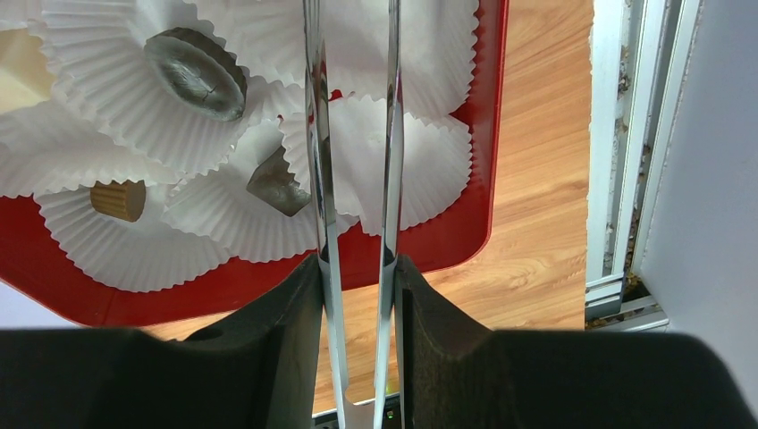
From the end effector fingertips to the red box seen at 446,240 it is 0.047 meters.
